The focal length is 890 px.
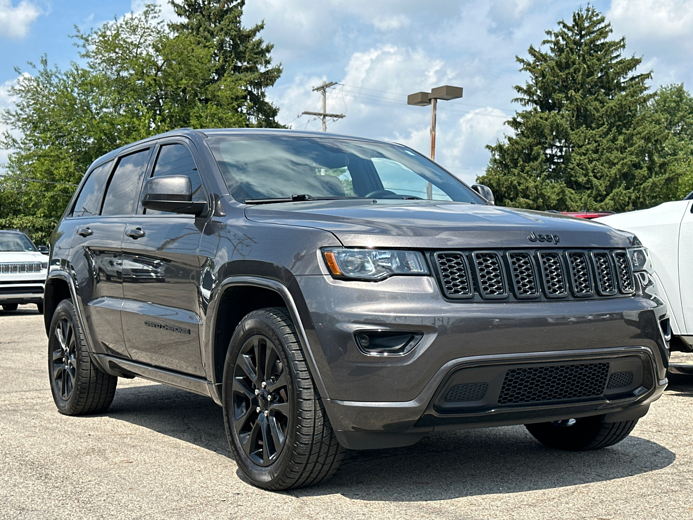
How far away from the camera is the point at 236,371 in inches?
170

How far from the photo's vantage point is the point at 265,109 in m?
53.9

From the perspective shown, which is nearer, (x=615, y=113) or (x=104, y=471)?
(x=104, y=471)

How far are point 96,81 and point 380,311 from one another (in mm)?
41747

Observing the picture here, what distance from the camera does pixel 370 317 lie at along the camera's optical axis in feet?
11.9

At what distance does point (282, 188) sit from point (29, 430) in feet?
8.10

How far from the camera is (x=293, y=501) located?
4.01m

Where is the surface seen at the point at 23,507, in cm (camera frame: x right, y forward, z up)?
(-145, 399, -111)

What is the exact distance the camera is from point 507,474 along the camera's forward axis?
4498mm

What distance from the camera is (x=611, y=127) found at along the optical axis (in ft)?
164

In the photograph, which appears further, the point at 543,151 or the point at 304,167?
the point at 543,151

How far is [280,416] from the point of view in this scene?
162 inches

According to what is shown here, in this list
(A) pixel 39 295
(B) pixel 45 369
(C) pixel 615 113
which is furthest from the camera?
(C) pixel 615 113

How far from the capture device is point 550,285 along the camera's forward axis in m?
3.93

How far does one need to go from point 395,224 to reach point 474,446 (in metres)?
1.87

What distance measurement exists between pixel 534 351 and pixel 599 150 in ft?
157

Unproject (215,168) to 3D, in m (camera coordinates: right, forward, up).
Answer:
(-0.73, 4.95, 0.51)

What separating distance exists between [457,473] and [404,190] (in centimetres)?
169

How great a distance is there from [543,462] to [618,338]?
3.56 ft

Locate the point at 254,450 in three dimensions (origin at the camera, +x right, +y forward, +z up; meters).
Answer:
(-0.44, 4.29, -0.92)

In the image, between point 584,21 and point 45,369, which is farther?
point 584,21

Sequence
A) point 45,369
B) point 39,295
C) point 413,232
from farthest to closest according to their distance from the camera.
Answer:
point 39,295
point 45,369
point 413,232

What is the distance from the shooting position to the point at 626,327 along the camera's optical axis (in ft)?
13.3
